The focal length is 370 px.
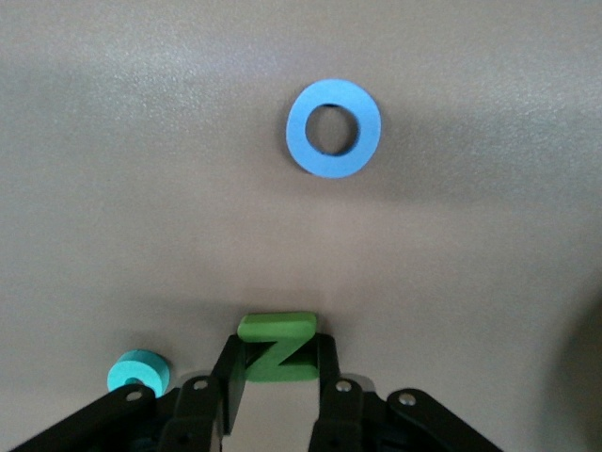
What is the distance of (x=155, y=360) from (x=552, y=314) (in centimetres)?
16.9

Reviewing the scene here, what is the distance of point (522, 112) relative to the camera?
126mm

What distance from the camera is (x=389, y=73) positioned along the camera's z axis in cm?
12.4

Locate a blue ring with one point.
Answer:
[334,127]

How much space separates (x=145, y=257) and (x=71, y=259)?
3.1 centimetres

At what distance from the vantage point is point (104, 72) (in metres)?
0.128

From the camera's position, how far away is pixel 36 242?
14.8 cm

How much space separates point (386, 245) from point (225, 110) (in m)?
0.078

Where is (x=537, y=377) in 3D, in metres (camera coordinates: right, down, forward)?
(0.101, 0.064, 0.156)

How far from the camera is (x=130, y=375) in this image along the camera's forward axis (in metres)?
0.156

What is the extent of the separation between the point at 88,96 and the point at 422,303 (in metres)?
0.150

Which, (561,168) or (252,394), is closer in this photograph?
(561,168)

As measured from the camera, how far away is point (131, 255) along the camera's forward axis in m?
0.148

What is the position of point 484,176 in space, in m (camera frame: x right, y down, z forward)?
(0.066, -0.020, 0.133)

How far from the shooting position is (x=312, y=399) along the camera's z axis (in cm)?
16.5

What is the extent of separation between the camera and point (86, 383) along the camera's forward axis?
168 mm

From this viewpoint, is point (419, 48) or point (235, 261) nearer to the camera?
point (419, 48)

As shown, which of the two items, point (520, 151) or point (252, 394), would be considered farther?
point (252, 394)
